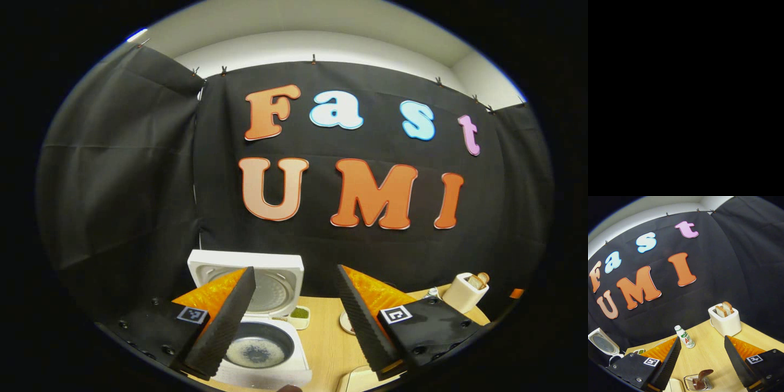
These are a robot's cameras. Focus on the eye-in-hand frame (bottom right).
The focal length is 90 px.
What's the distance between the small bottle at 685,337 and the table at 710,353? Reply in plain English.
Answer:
They're about 17.7 cm apart.
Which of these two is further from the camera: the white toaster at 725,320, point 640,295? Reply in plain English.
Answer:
I'd go with point 640,295.
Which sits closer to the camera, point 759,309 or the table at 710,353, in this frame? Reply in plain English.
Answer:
The table at 710,353.
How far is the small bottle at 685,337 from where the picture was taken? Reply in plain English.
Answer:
Maybe 48.2 cm.
